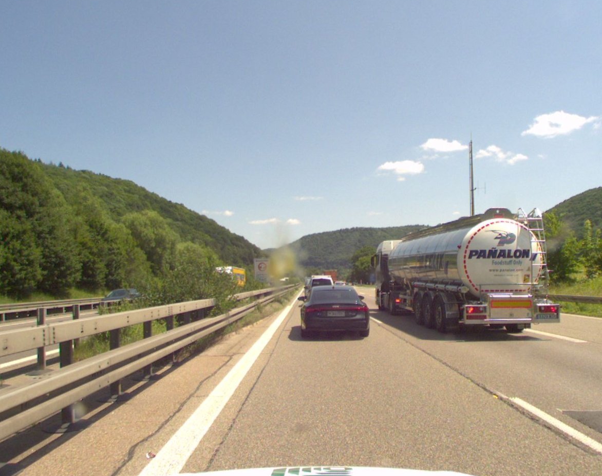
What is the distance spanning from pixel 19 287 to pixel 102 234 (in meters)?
20.9

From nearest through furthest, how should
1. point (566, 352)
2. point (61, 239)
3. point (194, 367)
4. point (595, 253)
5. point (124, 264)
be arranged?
point (194, 367) → point (566, 352) → point (595, 253) → point (61, 239) → point (124, 264)

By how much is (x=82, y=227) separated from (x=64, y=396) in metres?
58.7

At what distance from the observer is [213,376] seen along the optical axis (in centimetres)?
811

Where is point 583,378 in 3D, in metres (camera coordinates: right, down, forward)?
(4.27, 2.11, 7.37)

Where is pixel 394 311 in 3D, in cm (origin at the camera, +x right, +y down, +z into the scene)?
(403, 315, 2129)

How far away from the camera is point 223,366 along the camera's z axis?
352 inches

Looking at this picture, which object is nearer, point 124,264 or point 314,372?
point 314,372

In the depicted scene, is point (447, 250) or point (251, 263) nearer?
point (447, 250)

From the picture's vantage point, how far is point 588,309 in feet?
68.7

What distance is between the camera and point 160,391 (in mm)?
6872

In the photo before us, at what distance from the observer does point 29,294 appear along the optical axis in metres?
43.4

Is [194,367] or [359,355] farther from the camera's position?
[359,355]

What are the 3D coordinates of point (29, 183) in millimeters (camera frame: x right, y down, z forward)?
(-23682, -4521, 44039)

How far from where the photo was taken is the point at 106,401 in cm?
629

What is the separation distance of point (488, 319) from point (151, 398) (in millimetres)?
10535

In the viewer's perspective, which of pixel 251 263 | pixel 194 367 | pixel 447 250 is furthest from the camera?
pixel 251 263

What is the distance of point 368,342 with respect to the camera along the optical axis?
12328 mm

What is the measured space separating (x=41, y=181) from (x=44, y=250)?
7161 millimetres

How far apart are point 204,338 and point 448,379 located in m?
5.76

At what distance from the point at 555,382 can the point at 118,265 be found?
6070 cm

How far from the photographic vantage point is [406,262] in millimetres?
19796

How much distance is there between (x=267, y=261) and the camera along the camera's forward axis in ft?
135
